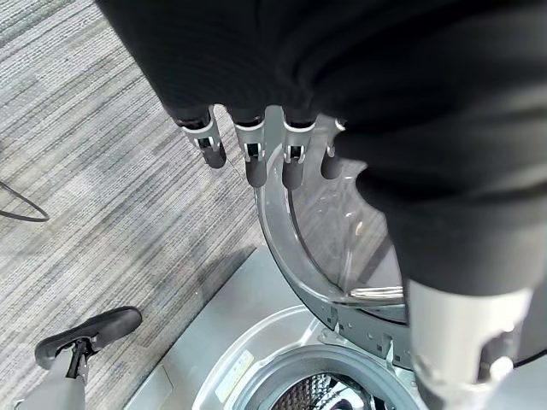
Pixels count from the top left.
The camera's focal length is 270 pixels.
the spot at pixel [413, 260] vs the spot at pixel [168, 111] closest: spot at pixel [413, 260]
the spot at pixel [306, 102] distance to camera (millimeters): 80
camera-to-spot at pixel [388, 274] distance (millimeters): 334
true distance the spot at pixel [120, 367] to the spot at pixel [413, 260] (millimeters): 711
the spot at pixel [336, 174] or the spot at pixel [173, 223] farther away: spot at pixel [173, 223]
sensor-to-spot at pixel [120, 367] distance (millimeters): 582
